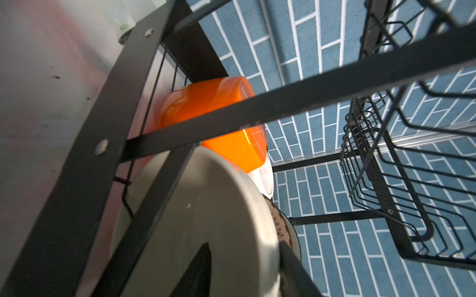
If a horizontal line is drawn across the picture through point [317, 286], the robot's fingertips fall above it.
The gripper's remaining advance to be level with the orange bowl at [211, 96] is 10.6 centimeters.
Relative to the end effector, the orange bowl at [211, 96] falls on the left.
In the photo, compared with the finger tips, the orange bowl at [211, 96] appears higher.
